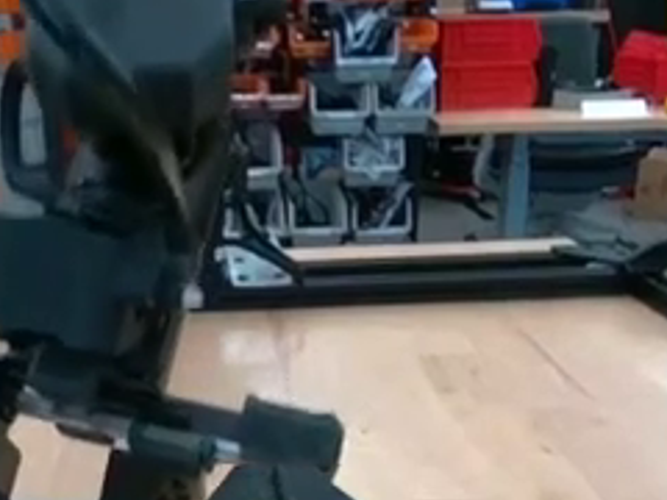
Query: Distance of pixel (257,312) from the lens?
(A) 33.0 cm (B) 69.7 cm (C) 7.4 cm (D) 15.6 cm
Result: B
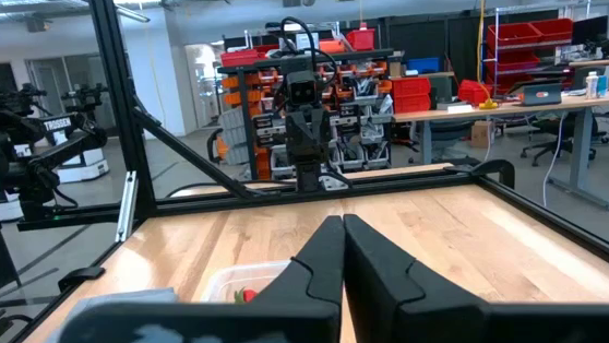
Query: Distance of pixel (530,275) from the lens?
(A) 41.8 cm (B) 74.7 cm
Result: A
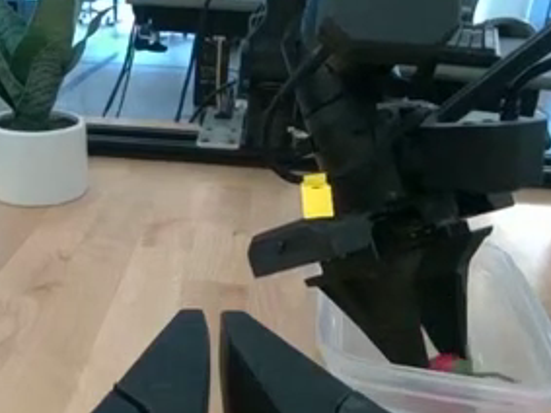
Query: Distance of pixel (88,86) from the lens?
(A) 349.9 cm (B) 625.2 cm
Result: A
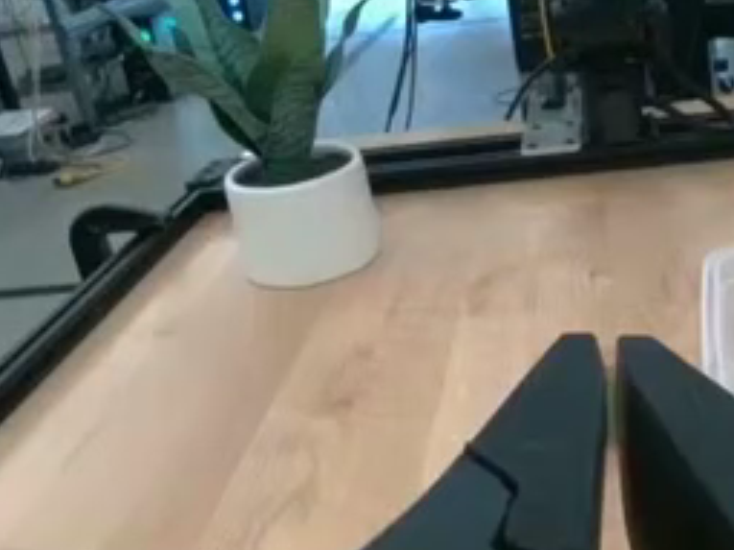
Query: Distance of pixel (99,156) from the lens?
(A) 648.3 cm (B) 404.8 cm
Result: B
